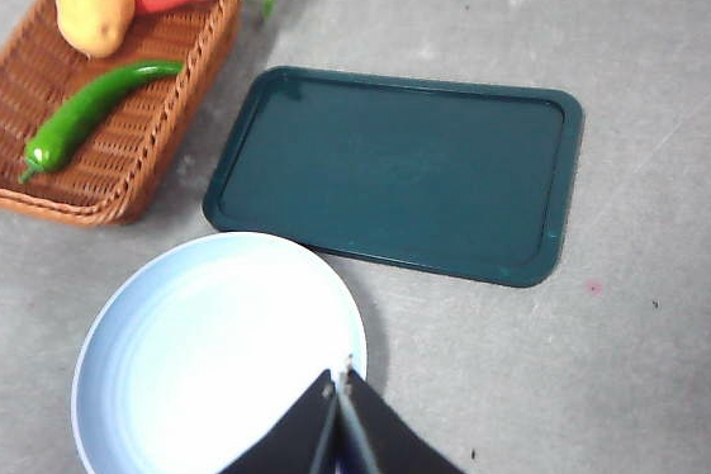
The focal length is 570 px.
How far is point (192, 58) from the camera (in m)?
0.439
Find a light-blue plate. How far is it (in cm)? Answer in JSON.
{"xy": [183, 390], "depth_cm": 39.4}
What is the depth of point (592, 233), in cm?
38.7
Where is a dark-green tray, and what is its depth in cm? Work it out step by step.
Position in the image: (398, 175)
Opposite edges: (230, 135), (572, 195)
Size in the image = √((572 - 230)² + (195 - 135)²) = 347 px
Physical size ≈ 27.0 cm
Distance from the camera = focal length × physical size / size in the image = 570 × 27.0 / 347 = 44.4 cm
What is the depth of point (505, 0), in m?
0.489
